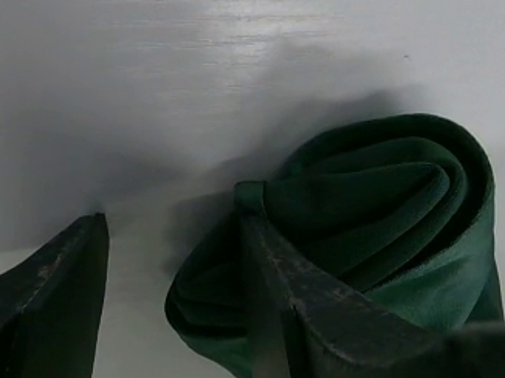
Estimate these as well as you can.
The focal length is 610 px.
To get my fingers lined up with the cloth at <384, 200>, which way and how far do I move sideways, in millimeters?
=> right by 53 mm
